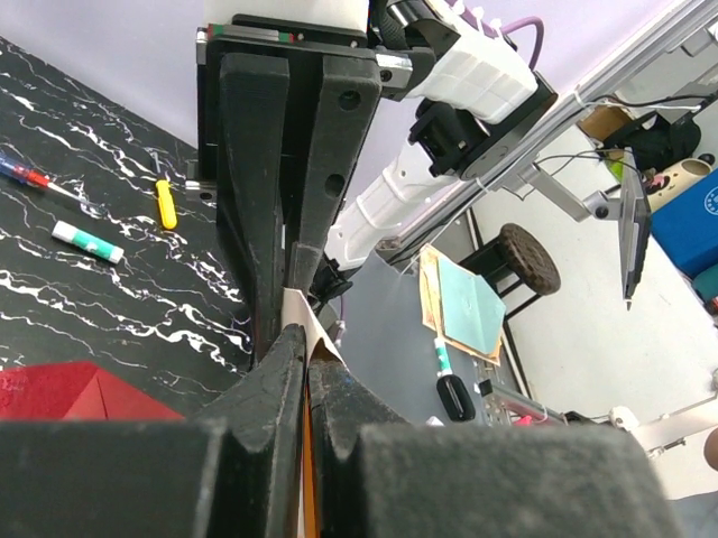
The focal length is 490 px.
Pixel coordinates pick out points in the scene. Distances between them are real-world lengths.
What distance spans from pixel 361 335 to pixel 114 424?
2.658ft

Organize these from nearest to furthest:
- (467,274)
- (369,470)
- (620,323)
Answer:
(369,470), (467,274), (620,323)

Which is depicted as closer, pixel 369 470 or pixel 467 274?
pixel 369 470

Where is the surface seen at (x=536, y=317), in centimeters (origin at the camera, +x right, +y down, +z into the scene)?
(99.5, 27.6, 283.6)

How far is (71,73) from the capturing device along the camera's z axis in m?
0.726

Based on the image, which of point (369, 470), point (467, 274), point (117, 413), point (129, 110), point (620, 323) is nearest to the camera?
point (369, 470)

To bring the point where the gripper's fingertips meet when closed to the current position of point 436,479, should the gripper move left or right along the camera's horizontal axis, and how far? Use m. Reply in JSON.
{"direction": "right", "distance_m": 0.022}

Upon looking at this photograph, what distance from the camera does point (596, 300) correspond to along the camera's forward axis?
2.628 m

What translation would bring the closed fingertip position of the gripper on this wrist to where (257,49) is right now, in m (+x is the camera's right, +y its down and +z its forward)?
(-0.017, -0.093, 0.012)

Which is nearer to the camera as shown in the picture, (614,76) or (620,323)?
(614,76)

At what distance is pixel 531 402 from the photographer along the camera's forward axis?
1.069m

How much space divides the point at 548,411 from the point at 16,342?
1.023 m

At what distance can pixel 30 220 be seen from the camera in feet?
1.776

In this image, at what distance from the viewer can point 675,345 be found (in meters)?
2.272

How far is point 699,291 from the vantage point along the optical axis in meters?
2.398

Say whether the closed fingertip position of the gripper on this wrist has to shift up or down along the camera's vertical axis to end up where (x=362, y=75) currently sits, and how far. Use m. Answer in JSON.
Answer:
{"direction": "up", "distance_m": 0.085}

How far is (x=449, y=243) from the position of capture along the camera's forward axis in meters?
3.165

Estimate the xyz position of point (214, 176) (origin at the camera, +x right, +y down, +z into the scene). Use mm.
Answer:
(-67, -43, 221)

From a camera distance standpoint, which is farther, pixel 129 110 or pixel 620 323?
pixel 620 323

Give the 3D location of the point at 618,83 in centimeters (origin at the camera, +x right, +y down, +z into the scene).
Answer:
(40.5, -29.1, 79.8)

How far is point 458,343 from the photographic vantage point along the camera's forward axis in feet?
3.339

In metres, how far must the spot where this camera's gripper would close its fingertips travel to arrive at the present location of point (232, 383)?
0.496

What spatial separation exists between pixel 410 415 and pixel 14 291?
0.594 metres

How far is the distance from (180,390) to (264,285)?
42.2 cm

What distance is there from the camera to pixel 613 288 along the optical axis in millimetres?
2593

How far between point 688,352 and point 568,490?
103.65 inches

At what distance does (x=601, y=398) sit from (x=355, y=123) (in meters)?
2.582
